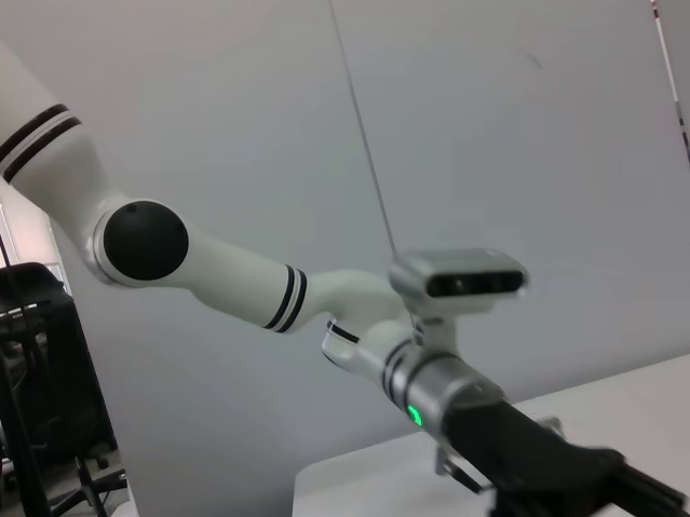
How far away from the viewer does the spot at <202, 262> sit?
52.2 centimeters
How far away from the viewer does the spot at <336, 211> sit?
88.0 centimeters
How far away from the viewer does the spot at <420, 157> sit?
88.1 centimeters
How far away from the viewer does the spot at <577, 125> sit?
88.8 centimeters
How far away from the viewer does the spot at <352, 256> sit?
88.4 centimeters
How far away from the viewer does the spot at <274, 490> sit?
89.2 centimeters
